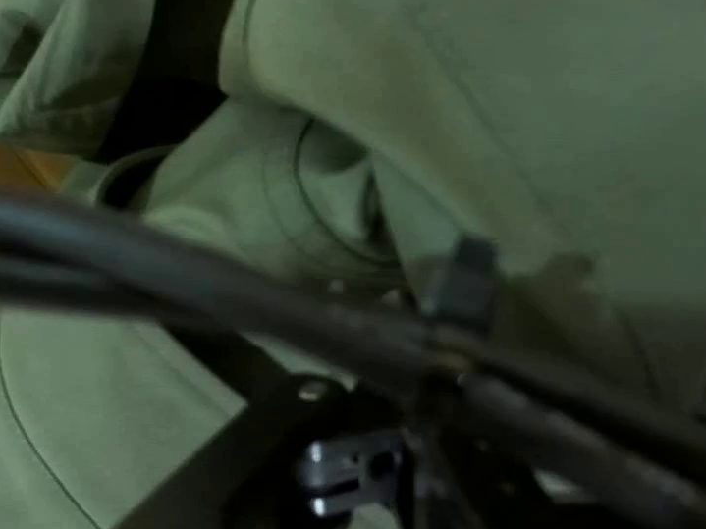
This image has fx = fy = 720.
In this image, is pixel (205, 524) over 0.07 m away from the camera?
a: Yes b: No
a
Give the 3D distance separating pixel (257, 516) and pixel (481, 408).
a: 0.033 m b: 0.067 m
a
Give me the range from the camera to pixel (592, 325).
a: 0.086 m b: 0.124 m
b
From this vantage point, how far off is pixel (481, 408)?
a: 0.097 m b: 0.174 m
a
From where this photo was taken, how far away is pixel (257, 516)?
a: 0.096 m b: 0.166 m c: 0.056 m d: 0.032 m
a
